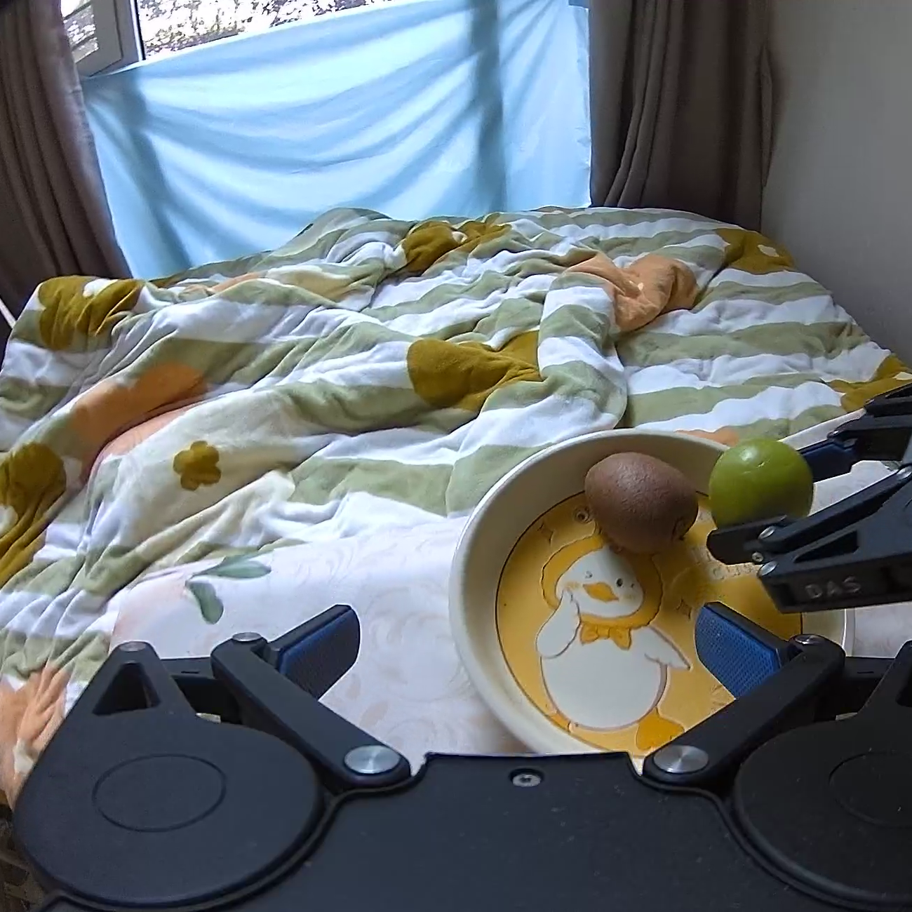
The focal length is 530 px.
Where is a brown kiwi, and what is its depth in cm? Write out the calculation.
Location: (640, 502)
Opposite edges: (616, 453), (669, 549)
Apparent size = sqrt((669 - 616)**2 + (549 - 453)**2) = 110 px
Real size ~ 5.7 cm
Distance from the camera = focal length * real size / apparent size = 530 * 5.7 / 110 = 27.5 cm
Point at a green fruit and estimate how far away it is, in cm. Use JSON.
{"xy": [759, 481], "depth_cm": 22.1}
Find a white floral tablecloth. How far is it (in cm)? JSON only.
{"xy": [385, 597], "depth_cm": 26.8}
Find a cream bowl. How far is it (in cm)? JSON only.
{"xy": [480, 561], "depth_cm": 25.1}
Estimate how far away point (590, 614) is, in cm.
25.2
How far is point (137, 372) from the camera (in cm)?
59.5
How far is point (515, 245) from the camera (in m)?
0.894
